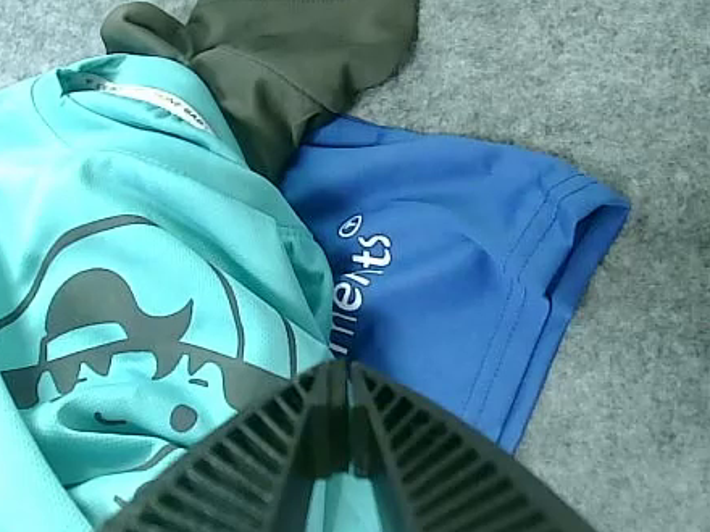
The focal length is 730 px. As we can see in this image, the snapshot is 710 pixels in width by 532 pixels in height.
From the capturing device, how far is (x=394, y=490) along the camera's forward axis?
98mm

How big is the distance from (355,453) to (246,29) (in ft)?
0.889

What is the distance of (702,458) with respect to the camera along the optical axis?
266 millimetres

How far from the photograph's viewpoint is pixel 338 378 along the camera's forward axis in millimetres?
128

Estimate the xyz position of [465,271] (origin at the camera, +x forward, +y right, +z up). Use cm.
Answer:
(28.9, 4.4, -0.2)

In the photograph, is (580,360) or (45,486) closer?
(45,486)

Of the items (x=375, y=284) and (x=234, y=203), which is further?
(x=375, y=284)

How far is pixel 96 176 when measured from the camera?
0.273 metres

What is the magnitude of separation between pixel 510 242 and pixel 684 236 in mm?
74

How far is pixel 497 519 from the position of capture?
90 millimetres

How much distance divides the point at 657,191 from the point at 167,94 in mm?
203

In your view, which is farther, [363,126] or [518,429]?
[363,126]

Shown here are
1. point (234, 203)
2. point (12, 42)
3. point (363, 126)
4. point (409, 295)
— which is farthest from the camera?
point (12, 42)

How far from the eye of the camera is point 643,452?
10.74 inches

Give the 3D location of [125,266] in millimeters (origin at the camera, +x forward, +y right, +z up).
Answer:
(271, -84, 0)

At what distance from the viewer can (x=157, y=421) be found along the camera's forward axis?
0.246 meters

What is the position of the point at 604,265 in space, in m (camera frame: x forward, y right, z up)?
(0.289, 0.100, 0.000)

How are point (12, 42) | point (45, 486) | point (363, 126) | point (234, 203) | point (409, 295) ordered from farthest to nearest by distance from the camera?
point (12, 42), point (363, 126), point (409, 295), point (234, 203), point (45, 486)

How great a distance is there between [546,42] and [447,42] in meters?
0.043

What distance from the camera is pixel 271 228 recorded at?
273mm

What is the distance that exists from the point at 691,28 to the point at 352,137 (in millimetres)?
150

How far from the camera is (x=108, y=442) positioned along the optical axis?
0.238m

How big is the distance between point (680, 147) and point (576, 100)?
0.046m
